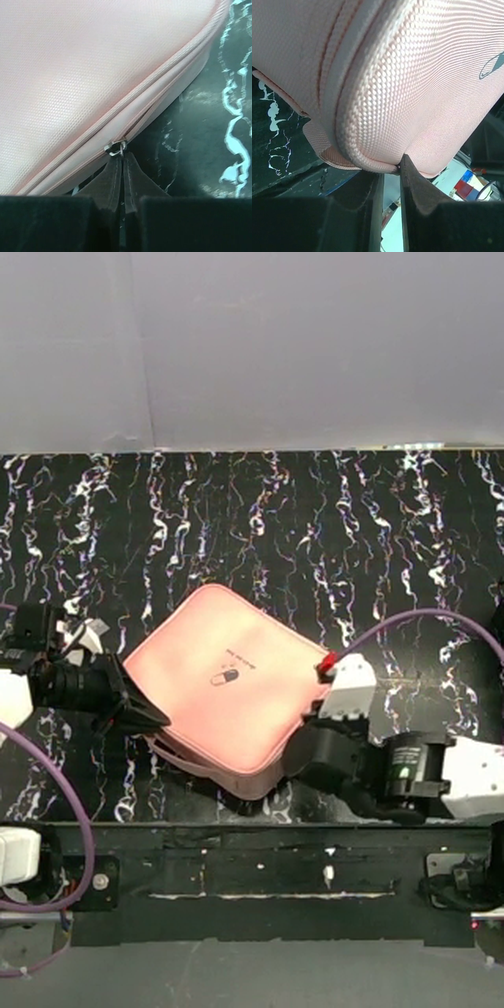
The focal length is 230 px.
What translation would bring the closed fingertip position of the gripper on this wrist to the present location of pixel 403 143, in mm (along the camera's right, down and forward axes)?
(5, -10, -34)

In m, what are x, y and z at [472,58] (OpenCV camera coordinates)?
(0.054, -0.039, 0.126)

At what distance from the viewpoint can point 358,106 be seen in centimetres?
7.6

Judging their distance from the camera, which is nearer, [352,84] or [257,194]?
[352,84]

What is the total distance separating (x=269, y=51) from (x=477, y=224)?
3.59 inches

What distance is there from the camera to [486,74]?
0.519 ft

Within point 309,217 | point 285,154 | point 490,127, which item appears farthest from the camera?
point 490,127

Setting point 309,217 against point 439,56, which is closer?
point 309,217

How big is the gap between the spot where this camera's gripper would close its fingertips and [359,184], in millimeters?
62

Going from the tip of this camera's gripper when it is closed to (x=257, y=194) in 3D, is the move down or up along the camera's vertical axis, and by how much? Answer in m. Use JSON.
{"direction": "down", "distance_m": 0.046}

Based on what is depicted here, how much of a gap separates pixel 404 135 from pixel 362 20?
58mm

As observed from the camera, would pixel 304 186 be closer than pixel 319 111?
No

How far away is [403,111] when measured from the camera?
0.09m

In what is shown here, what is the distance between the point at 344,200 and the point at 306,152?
178 millimetres

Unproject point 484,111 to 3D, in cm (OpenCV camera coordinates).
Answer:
(10.3, -1.4, 21.2)

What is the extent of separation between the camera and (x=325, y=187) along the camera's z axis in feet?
1.09

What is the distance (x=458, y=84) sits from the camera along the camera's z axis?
13.4cm

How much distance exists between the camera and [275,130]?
0.614 ft

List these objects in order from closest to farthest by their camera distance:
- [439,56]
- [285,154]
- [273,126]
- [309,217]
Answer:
[309,217] < [439,56] < [273,126] < [285,154]

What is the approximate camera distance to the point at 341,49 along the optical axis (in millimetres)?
70

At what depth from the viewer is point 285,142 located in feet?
0.67

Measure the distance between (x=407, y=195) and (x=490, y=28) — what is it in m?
0.10

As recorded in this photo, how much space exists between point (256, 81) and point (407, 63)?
0.369 feet

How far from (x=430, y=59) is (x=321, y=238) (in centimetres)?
7.7

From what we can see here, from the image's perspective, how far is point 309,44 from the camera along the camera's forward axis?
0.252ft

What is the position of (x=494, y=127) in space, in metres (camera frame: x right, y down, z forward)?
(0.151, 0.002, 0.283)

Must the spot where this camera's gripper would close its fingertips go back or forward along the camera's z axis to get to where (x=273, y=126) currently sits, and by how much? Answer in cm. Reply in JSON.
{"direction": "forward", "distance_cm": 3.5}
